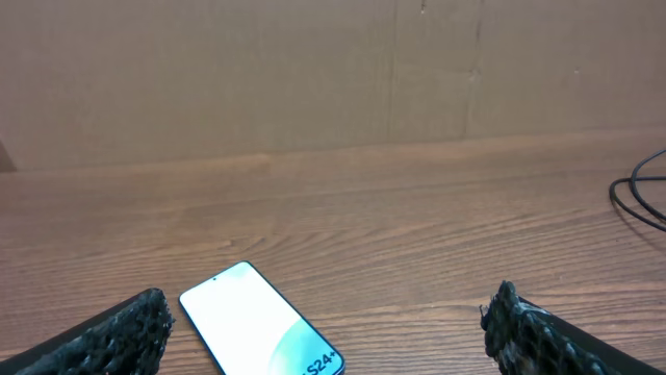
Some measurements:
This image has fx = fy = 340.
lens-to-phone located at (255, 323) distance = 0.283 metres.
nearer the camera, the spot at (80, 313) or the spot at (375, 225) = The spot at (80, 313).
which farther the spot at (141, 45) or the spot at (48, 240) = The spot at (141, 45).
